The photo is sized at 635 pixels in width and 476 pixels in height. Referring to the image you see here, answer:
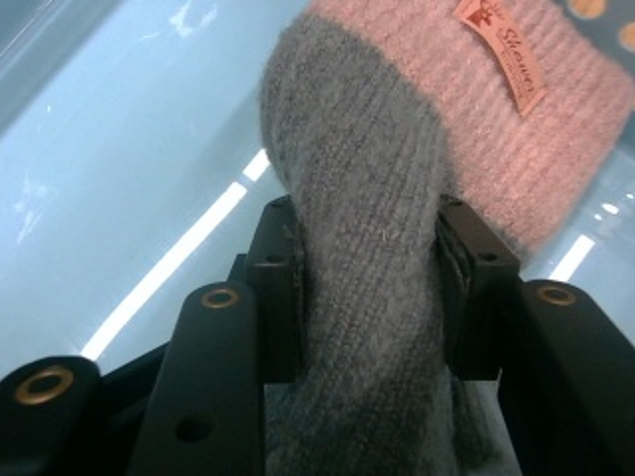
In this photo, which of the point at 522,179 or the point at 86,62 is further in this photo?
the point at 86,62

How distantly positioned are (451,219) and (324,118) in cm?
3.5

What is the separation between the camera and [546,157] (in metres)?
0.11

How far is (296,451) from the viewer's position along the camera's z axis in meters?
0.09

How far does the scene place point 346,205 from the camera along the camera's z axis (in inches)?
3.55

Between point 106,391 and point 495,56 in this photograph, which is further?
point 495,56

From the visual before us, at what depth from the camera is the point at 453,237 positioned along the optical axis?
0.09 meters

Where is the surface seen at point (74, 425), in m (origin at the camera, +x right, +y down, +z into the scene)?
(-0.030, 0.023, 0.053)

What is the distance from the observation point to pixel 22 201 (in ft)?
0.49

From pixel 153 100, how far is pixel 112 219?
4.3 centimetres

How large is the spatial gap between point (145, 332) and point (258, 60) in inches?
3.89

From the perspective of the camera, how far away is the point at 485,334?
80mm

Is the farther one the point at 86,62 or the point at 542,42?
the point at 86,62

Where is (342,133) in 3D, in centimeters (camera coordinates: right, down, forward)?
(0.5, -2.2, 9.3)

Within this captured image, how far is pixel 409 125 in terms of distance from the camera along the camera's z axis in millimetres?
92

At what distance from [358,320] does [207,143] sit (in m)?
0.09

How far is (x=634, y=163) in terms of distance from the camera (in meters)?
0.14

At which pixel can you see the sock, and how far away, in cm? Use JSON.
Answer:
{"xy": [381, 199], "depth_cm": 8.9}
